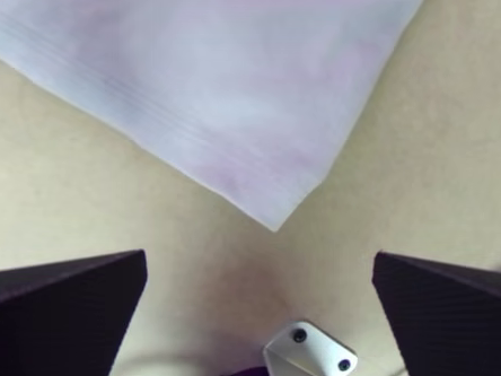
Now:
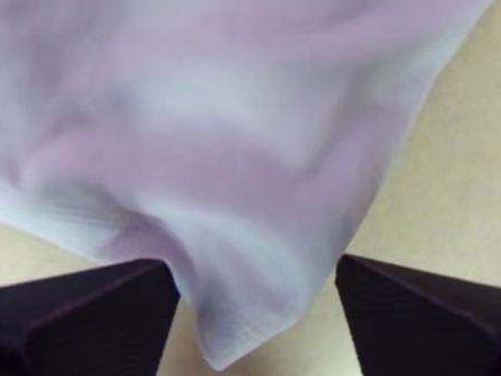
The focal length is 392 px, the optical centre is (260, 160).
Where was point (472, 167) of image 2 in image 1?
[445, 108]
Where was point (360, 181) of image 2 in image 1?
[361, 101]
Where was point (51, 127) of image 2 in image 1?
[162, 49]
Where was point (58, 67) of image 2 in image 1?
[172, 12]
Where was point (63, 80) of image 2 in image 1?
[175, 20]
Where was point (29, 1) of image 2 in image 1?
out of view
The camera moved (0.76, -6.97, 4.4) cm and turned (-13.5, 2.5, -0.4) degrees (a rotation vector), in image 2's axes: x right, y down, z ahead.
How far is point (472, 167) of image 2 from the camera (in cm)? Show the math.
In image 1: (445, 108)
Lens distortion: too large to triangulate
Depth ≈ 12.9 cm
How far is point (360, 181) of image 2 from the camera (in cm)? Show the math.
In image 1: (361, 101)
Lens distortion: small
Corrected for the turn = (361, 101) rotated by (13.5, -2.5, 0.4) degrees = (350, 3)
Shift in y = 3 − 181 = -178 px
Pixels from centre = 3 − 160 = -157 px
Depth = (focal length × move down − pixels from centre × move ahead) / shift = (392 × (-6.97) − (-157) × 4.4) / (-178) = (-2732.24 − (-690.8)) / (-178) = -2041.44 / (-178) = 11.5 cm
